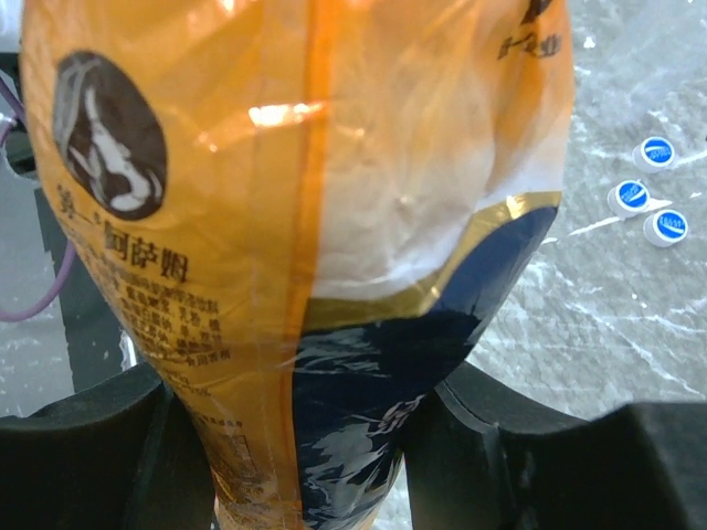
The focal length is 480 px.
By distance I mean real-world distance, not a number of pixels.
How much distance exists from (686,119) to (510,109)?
1.704ft

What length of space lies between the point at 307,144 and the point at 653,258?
1.537 feet

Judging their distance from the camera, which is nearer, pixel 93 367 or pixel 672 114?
pixel 93 367

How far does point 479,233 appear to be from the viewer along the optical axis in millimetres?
64

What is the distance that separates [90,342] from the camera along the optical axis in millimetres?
405

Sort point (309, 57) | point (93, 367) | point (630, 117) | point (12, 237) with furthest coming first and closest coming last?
point (630, 117) → point (12, 237) → point (93, 367) → point (309, 57)

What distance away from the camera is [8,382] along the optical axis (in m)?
0.397

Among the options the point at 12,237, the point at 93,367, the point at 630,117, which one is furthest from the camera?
the point at 630,117

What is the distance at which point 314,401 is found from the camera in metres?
0.071

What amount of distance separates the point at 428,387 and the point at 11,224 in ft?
1.602

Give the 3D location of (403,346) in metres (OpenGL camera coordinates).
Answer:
(0.007, -0.011, -0.066)

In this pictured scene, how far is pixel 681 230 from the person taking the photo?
0.425 m

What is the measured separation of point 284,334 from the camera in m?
0.061

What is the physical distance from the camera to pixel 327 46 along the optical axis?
4.8 centimetres

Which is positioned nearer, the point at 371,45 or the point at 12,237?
the point at 371,45

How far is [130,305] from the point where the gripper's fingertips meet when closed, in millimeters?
89

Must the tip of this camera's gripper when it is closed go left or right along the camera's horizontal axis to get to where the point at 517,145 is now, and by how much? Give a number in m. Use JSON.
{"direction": "right", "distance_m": 0.033}

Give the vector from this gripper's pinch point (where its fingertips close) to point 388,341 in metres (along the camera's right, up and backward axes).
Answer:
(0.016, 0.008, 0.084)

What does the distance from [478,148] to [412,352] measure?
0.029 metres

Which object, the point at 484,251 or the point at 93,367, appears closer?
the point at 484,251

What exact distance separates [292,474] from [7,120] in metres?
0.530

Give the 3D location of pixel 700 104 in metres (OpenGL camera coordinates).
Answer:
(0.336, 0.156, -0.473)

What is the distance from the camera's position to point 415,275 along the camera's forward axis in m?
0.061

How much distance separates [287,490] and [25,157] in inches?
18.92

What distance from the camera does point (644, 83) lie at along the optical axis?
0.478m

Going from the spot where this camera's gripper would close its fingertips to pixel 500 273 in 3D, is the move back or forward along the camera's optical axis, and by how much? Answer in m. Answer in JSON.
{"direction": "back", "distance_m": 0.079}

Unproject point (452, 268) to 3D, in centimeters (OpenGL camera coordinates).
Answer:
(1.3, 0.0, -6.3)
